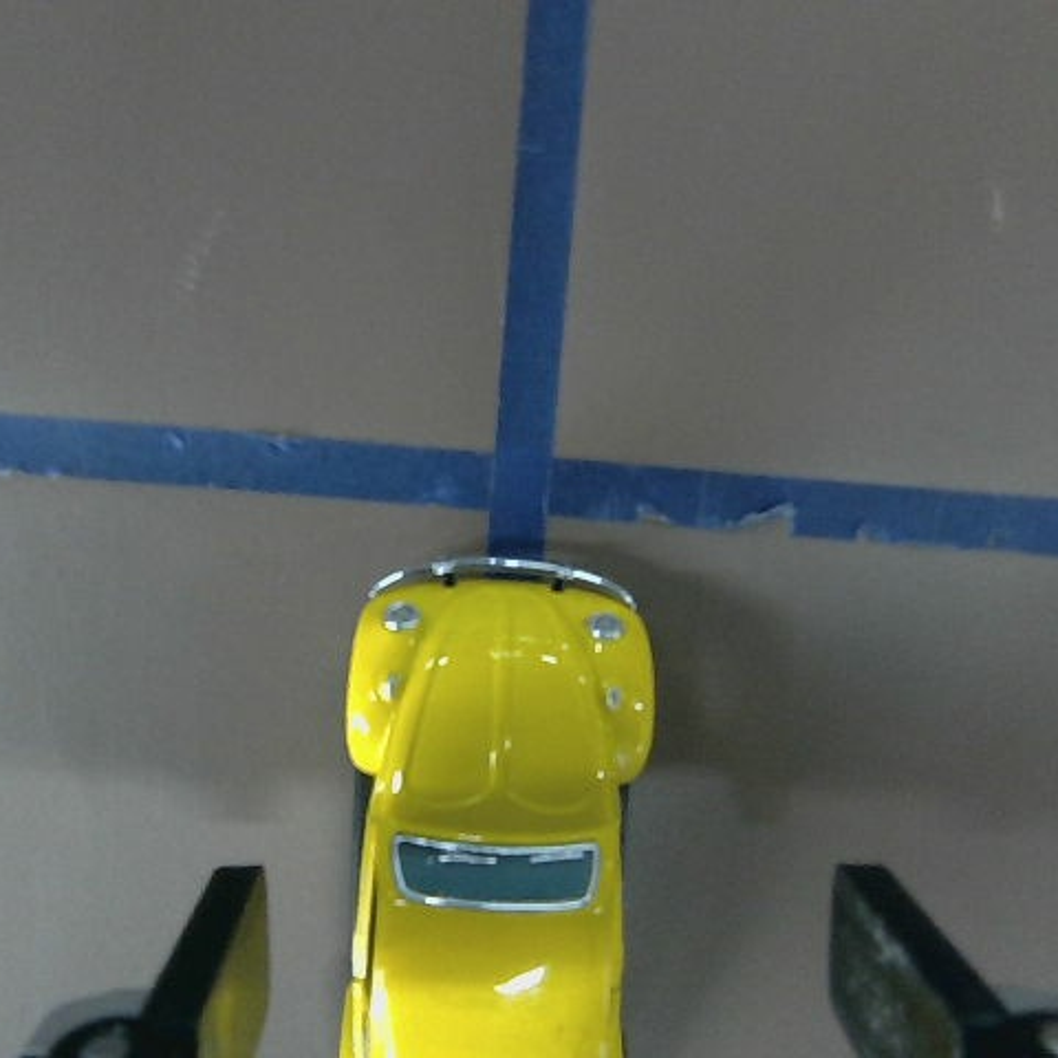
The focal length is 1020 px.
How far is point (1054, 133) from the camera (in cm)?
16.4
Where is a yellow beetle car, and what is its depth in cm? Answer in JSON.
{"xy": [499, 693], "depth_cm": 14.8}
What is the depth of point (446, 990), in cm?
14.3
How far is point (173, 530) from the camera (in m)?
0.172
